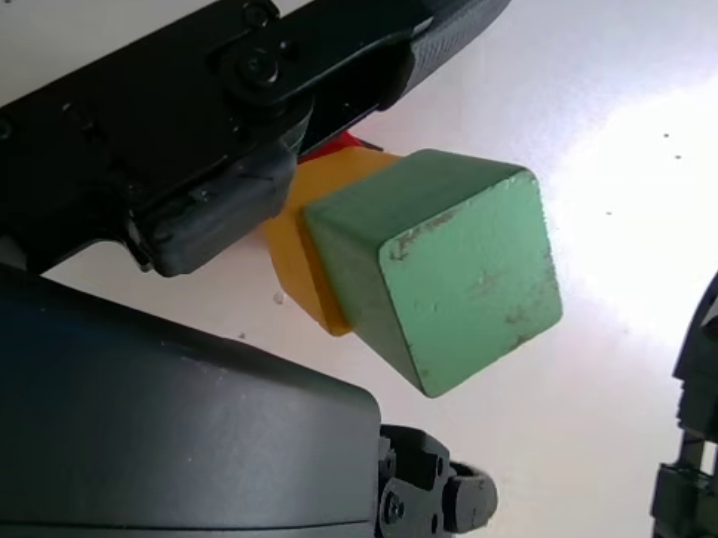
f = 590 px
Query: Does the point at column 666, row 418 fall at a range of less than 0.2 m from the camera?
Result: no
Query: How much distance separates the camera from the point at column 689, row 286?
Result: approximately 0.406 m
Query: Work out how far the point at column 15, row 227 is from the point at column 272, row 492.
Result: approximately 0.047 m
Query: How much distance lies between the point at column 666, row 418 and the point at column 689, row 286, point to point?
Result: approximately 0.102 m
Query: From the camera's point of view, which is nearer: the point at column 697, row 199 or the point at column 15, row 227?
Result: the point at column 15, row 227
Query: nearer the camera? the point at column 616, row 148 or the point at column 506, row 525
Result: the point at column 616, row 148
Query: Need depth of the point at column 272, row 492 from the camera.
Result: approximately 0.074 m
